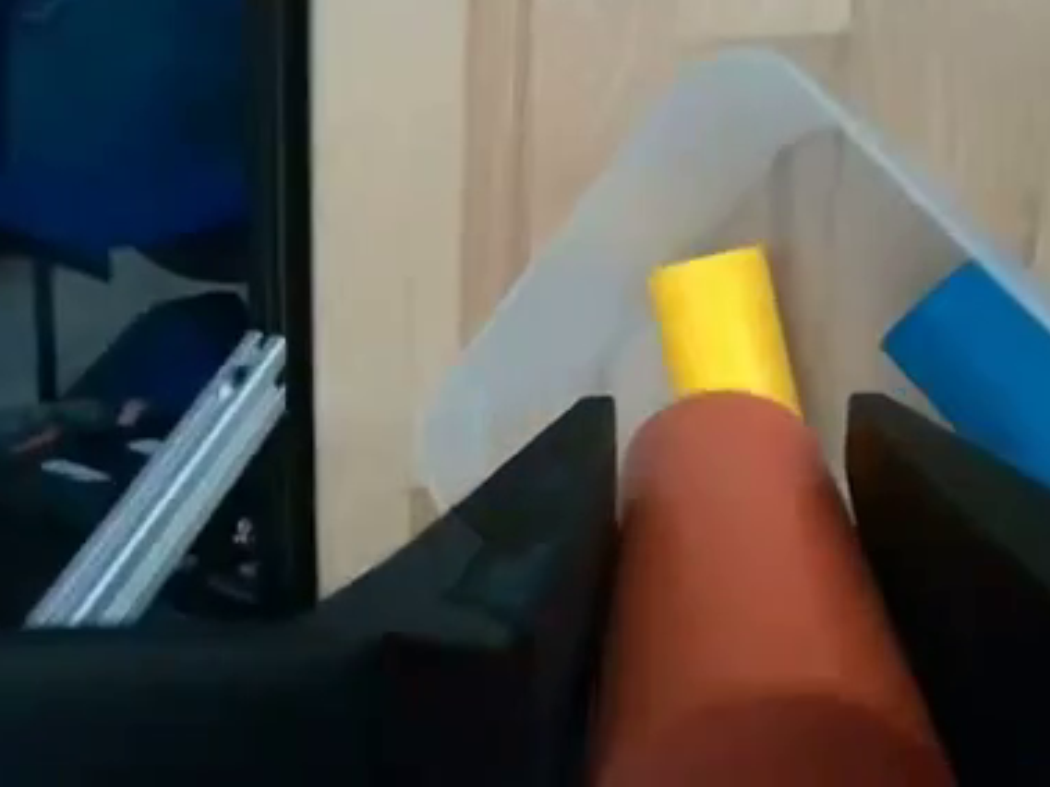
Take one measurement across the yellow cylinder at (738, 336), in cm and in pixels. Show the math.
Physical size ~ 2.9 cm
Edge pixels: (664, 353), (783, 327)
Apparent size = sqrt((783 - 664)**2 + (353 - 327)**2) = 122 px
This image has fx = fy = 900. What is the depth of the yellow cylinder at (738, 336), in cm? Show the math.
Depth = focal length * physical size / apparent size = 900 * 2.9 / 122 = 21.4 cm
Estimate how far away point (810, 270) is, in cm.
22.9
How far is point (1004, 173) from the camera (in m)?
0.205
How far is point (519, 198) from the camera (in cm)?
27.1
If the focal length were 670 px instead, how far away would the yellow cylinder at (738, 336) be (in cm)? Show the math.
Depth = focal length * physical size / apparent size = 670 * 2.9 / 122 = 15.9 cm
